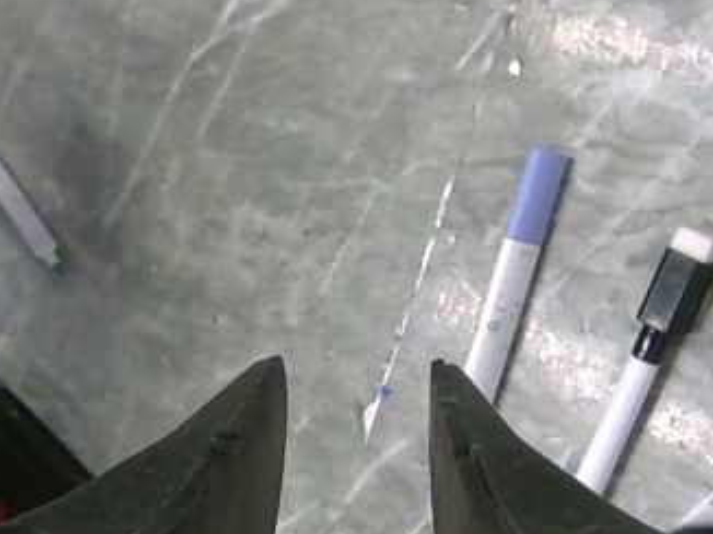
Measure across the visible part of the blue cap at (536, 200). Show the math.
Actual span ≈ 3.0 cm
Edges: (524, 241), (552, 149)
Span in the image = √((552 − 524)² + (241 − 149)²) = 96 px
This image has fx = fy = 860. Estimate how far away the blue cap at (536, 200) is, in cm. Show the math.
Depth = focal length × actual span ÷ span in the image = 860 × 3.0 ÷ 96 = 26.9 cm
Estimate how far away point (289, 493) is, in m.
0.352
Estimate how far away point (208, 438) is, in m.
0.106
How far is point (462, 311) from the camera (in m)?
0.299
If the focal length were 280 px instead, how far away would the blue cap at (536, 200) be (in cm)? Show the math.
Depth = focal length × actual span ÷ span in the image = 280 × 3.0 ÷ 96 = 8.8 cm
